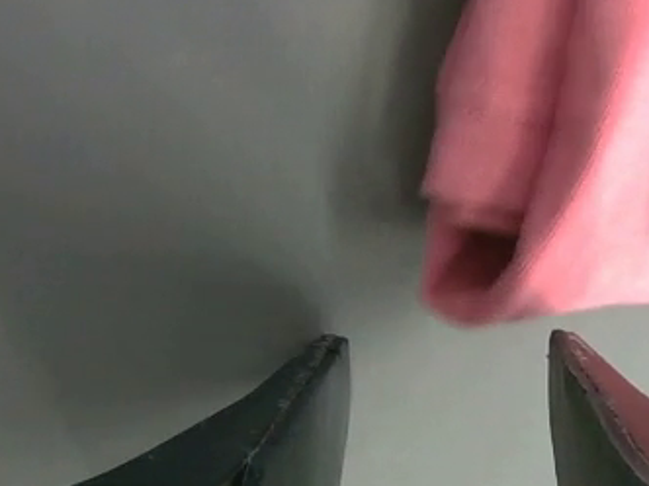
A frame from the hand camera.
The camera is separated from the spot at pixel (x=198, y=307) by 6in.
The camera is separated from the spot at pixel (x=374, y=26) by 6in.
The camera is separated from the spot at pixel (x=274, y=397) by 4in.
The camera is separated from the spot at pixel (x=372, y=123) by 6in.
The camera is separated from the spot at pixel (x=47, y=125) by 5in.
